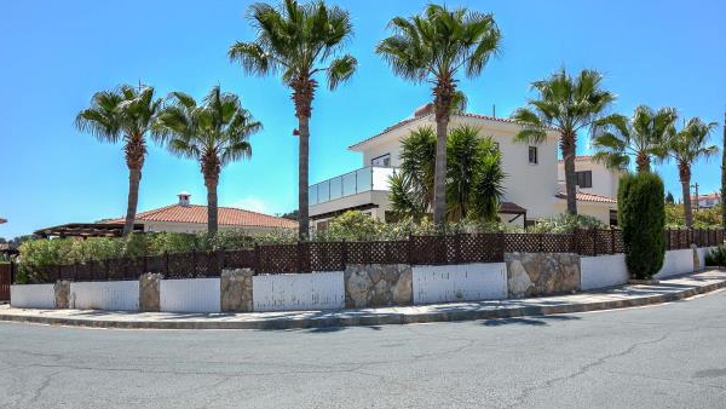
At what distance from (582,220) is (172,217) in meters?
27.8

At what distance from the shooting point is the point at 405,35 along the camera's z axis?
19329mm

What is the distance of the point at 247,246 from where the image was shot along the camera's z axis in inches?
717

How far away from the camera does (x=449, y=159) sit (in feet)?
78.2

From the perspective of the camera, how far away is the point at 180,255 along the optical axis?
18.9 metres

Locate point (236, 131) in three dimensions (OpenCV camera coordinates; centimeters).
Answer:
(-477, -276, 2430)

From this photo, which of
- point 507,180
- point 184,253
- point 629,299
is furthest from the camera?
point 507,180

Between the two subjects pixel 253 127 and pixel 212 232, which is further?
pixel 253 127

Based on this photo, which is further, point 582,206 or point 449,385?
point 582,206

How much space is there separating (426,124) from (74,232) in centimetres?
1790

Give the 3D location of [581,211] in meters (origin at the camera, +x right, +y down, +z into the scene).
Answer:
(12.28, 0.37, 36.39)

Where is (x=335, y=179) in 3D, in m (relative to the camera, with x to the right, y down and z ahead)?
(-1.31, -1.19, 30.95)

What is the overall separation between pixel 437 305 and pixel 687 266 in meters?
14.9

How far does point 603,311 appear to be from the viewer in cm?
1424

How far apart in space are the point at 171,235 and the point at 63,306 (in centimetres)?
677

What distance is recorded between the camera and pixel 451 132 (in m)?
24.6

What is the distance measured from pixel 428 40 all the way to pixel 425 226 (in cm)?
557

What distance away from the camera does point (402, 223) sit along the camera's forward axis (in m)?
18.6

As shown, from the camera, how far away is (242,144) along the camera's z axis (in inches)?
970

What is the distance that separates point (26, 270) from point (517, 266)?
69.0ft

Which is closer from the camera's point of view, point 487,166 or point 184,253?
point 184,253

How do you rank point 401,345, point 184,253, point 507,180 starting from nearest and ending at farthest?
point 401,345
point 184,253
point 507,180

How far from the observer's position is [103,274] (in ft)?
73.6
